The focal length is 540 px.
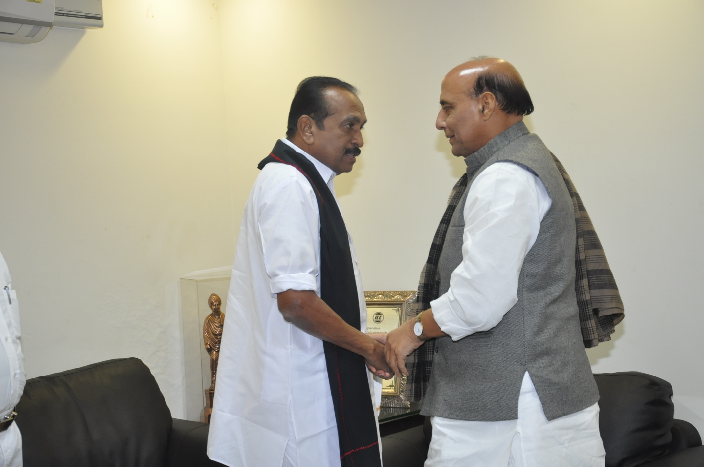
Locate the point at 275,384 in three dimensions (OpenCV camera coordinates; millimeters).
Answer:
(-210, 414, 1486)

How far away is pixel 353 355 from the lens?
1576mm

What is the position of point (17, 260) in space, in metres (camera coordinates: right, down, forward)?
(-1.48, 0.12, 2.40)

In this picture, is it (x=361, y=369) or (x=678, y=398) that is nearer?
(x=361, y=369)

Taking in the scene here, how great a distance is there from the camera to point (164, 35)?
3133 millimetres

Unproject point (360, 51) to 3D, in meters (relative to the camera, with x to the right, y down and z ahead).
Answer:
(0.05, -1.02, 3.04)

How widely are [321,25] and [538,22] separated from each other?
126 centimetres

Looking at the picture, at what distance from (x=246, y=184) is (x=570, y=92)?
196 cm

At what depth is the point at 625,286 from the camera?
2.35 metres

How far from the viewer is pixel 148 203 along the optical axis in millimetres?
2939

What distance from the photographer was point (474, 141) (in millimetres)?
1601

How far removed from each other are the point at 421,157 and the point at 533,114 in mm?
610

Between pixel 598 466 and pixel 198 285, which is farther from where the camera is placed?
pixel 198 285

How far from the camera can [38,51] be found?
2.52 meters

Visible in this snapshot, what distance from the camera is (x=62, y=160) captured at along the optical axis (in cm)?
257

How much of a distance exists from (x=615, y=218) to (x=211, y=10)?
8.87 feet

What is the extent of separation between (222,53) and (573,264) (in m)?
2.82

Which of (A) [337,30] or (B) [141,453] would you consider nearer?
(B) [141,453]

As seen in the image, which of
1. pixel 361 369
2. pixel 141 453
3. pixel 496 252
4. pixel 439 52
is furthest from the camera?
pixel 439 52

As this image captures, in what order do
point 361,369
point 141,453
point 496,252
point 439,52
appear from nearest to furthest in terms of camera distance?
1. point 496,252
2. point 361,369
3. point 141,453
4. point 439,52

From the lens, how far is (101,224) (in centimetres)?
271

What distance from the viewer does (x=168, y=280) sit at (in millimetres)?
3039

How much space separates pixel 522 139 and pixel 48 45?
2265 mm
